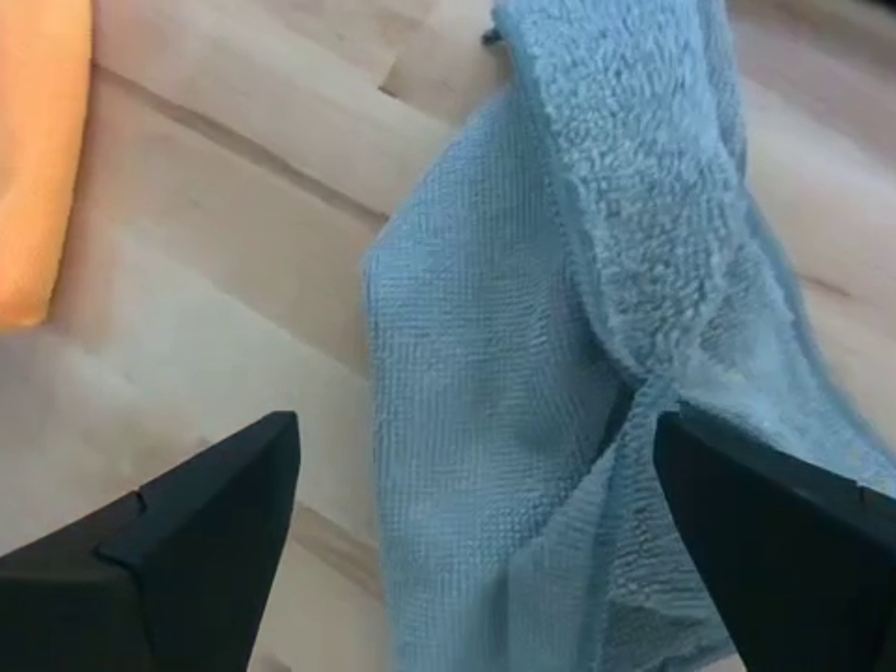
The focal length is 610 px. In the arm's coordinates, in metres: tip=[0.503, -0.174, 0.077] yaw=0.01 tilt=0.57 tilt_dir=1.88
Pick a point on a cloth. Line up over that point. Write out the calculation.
Cloth: at (592, 374)
Where the gripper would land: (520, 444)
Offset right in the picture ≈ 0.018 m
Offset up in the picture ≈ 0.018 m
Picture right, in the arm's axes = (cos(yaw), sin(yaw)) = (cos(0.01), sin(0.01)) = (1.000, 0.010)
Picture up, in the arm's axes = (-sin(yaw), cos(yaw)) = (-0.010, 1.000)
Move = offset right × picture right + offset up × picture up = 0.018 × (1.000, 0.010) + 0.018 × (-0.010, 1.000) = (0.018, 0.018) m
Goal = tip + move = (0.503, -0.174) + (0.018, 0.018) = (0.521, -0.156) m
Length of the move = √(0.018² + 0.018²) = 0.025 m
Lined up to begin with (within 0.02 m)? 0.025 ≥ 0.02, so no
